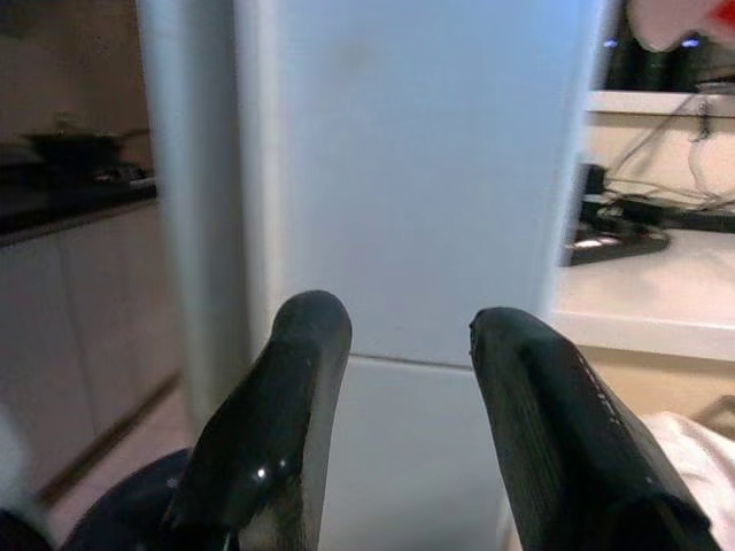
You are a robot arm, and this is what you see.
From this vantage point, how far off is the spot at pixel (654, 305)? 48.1 centimeters
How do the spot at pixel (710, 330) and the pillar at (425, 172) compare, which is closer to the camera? the pillar at (425, 172)
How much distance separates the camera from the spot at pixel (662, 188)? 91.2 centimeters
